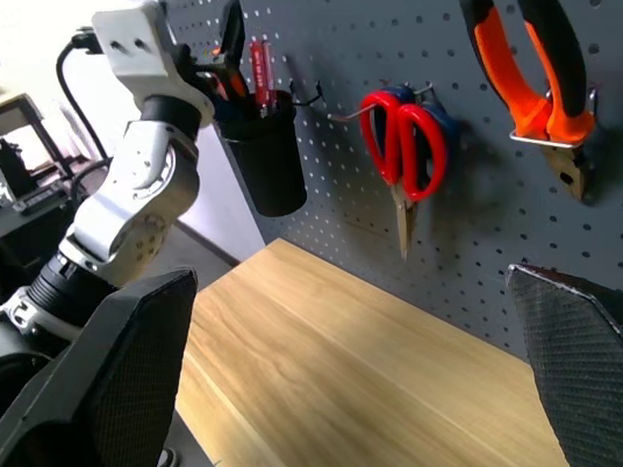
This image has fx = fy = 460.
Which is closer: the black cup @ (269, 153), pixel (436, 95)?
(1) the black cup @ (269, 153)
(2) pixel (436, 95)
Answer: (2)
